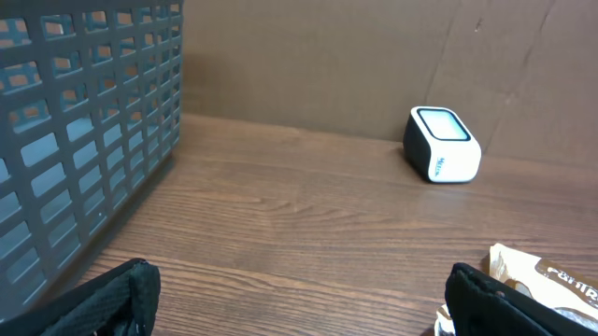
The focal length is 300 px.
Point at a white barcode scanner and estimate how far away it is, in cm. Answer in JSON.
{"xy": [441, 146], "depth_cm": 45.9}
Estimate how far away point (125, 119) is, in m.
0.28
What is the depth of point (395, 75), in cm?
55.6
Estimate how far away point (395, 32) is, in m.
0.52
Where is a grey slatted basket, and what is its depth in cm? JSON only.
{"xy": [117, 103], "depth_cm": 26.8}
